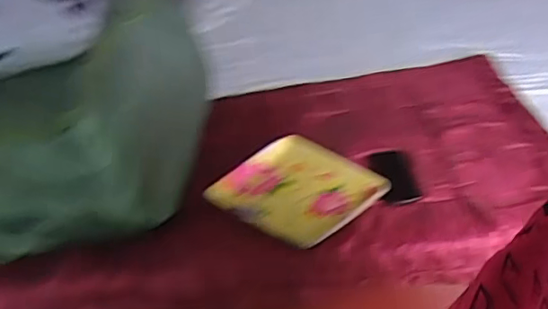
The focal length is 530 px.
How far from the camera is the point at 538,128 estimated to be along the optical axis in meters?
1.155

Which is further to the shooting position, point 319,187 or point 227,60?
point 227,60

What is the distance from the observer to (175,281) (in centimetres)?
95.9

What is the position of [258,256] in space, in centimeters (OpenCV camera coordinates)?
(-2.5, 18.1, 93.5)

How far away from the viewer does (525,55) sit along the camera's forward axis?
4.846 ft

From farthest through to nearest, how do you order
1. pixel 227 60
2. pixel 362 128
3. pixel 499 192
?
pixel 227 60 → pixel 362 128 → pixel 499 192

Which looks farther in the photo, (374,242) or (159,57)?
(159,57)

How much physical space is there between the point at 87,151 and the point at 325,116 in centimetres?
57.5

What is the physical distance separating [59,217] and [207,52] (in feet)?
2.710

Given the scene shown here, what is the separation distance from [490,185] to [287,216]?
41.8 cm

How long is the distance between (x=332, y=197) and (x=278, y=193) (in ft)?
0.395

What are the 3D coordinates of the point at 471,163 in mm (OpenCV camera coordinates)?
(427, 16, 1096)

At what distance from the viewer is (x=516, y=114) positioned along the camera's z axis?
121.5 cm

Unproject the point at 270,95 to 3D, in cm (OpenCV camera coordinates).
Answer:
(0.0, -14.7, 140.3)

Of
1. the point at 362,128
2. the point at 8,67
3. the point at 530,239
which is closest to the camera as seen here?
the point at 530,239

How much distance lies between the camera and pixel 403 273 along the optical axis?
95.6 cm

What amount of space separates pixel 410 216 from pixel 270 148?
14.14 inches

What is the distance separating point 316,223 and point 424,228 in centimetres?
20.5

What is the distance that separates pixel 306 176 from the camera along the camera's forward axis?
3.662ft

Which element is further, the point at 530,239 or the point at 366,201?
the point at 366,201

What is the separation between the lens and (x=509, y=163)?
1.077 metres

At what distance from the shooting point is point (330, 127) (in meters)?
1.265

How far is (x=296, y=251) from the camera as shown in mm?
924
